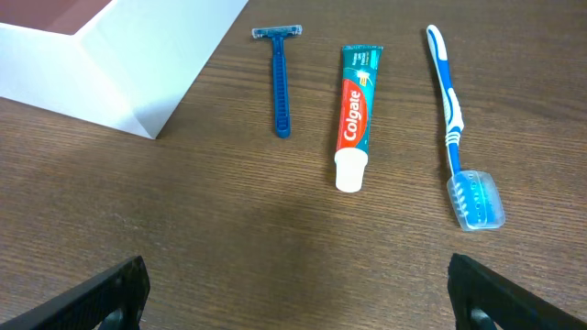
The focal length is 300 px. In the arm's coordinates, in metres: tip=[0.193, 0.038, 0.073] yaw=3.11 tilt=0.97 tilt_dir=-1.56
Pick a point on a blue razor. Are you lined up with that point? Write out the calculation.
Blue razor: at (278, 32)
Going straight down, the gripper lands at: (298, 302)
Gap right in the picture: about -0.017 m
Gap up in the picture: about 0.231 m
Picture right, in the arm's axes = (cos(yaw), sin(yaw)) = (cos(3.11), sin(3.11)) = (-1.000, 0.032)
Picture up, in the arm's axes = (-sin(yaw), cos(yaw)) = (-0.032, -1.000)
Move = gap right * picture right + gap up * picture up = -0.017 * (-1.000, 0.032) + 0.231 * (-0.032, -1.000) = (0.010, -0.232) m
Target = tip + move = (0.193, 0.038) + (0.010, -0.232) = (0.203, -0.194) m
Distance to move = sqrt(0.010^2 + (-0.232)^2) = 0.232 m
Lined up (within 0.02 m)? 0.232 >= 0.02, so no
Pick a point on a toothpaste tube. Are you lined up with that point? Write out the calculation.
Toothpaste tube: at (361, 55)
Going straight down, the gripper lands at: (298, 302)
Gap right in the picture: about 0.055 m
Gap up in the picture: about 0.189 m
Picture right, in the arm's axes = (cos(yaw), sin(yaw)) = (cos(3.11), sin(3.11)) = (-1.000, 0.032)
Picture up, in the arm's axes = (-sin(yaw), cos(yaw)) = (-0.032, -1.000)
Move = gap right * picture right + gap up * picture up = 0.055 * (-1.000, 0.032) + 0.189 * (-0.032, -1.000) = (-0.061, -0.187) m
Target = tip + move = (0.193, 0.038) + (-0.061, -0.187) = (0.132, -0.149) m
Distance to move = sqrt((-0.061)^2 + (-0.187)^2) = 0.197 m
Lined up (within 0.02 m)? 0.197 >= 0.02, so no
